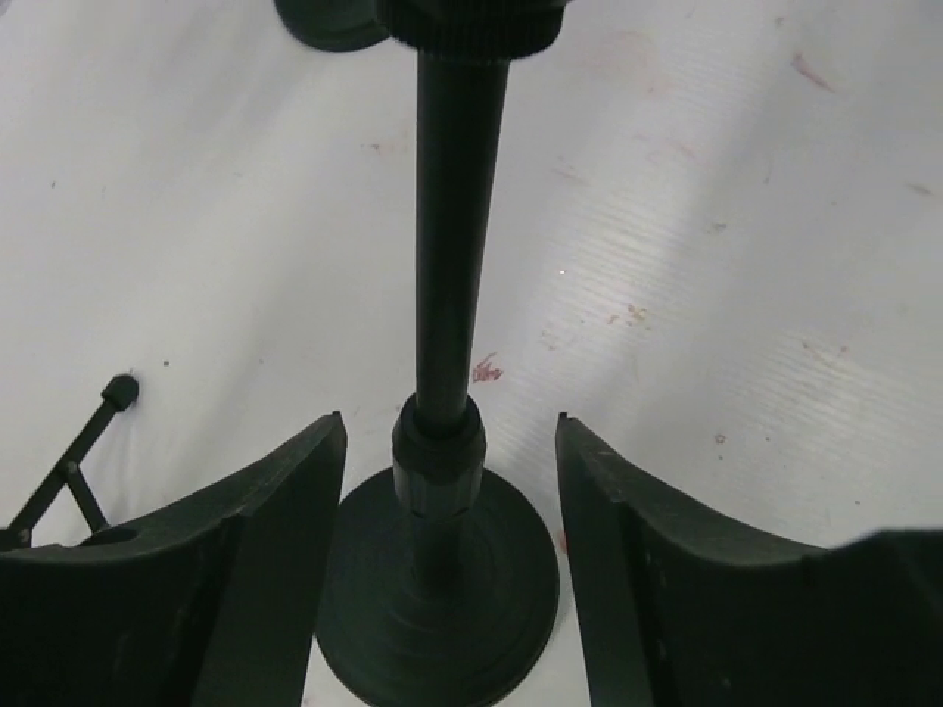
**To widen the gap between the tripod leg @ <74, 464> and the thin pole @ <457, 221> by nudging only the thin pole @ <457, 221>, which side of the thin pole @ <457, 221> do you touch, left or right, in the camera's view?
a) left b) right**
a

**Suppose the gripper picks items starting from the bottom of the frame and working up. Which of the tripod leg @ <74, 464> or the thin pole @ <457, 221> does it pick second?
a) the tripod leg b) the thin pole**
b

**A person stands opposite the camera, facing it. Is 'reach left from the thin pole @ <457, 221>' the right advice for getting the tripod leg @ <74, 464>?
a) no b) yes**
a

